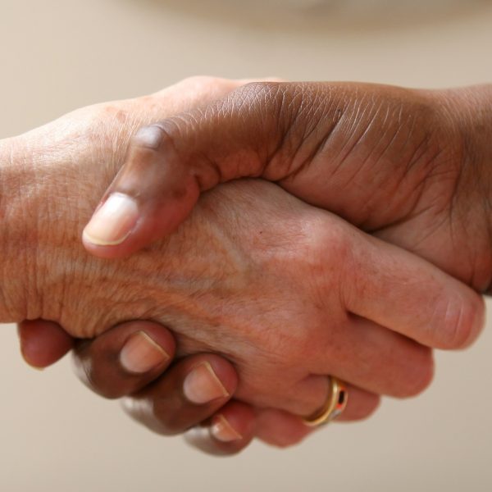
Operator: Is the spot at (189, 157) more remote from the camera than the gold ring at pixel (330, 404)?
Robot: no
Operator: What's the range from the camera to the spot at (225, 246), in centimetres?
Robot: 29.7 cm
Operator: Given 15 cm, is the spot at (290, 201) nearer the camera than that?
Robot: no
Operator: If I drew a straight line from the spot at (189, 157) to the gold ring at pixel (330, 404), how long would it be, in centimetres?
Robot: 10.4 cm
